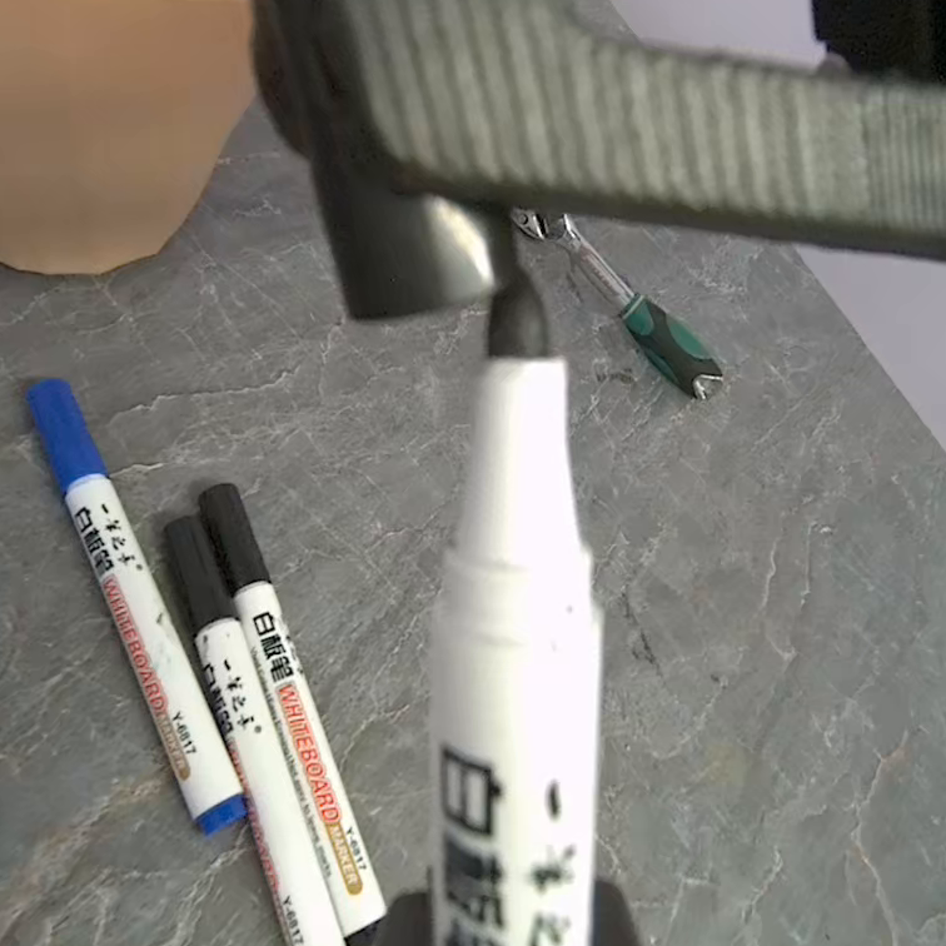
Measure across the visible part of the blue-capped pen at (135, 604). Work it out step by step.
Physical span ≈ 13.8 cm
Endpoints: (44, 380), (226, 827)
Span in the image = √((226 - 44)² + (827 - 380)²) = 483 px
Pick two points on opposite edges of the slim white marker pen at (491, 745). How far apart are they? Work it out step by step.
Physical span ≈ 1.3 cm
Endpoints: (432, 745), (600, 745)
Span in the image = 600 - 432 = 168 px
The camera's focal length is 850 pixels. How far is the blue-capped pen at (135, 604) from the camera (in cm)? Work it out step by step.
Distance = focal length × physical span / span in the image = 850 × 13.8 / 483 = 24.3 cm
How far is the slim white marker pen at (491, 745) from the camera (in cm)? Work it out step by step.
Distance = focal length × physical span / span in the image = 850 × 1.3 / 168 = 6.6 cm
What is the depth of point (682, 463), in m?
0.42
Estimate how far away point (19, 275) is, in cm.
29.0
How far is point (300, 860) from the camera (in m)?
0.23
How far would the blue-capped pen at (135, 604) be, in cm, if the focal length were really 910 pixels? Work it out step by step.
Distance = focal length × physical span / span in the image = 910 × 13.8 / 483 = 26.0 cm
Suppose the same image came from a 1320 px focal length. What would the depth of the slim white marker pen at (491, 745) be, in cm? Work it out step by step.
Distance = focal length × physical span / span in the image = 1320 × 1.3 / 168 = 10.2 cm
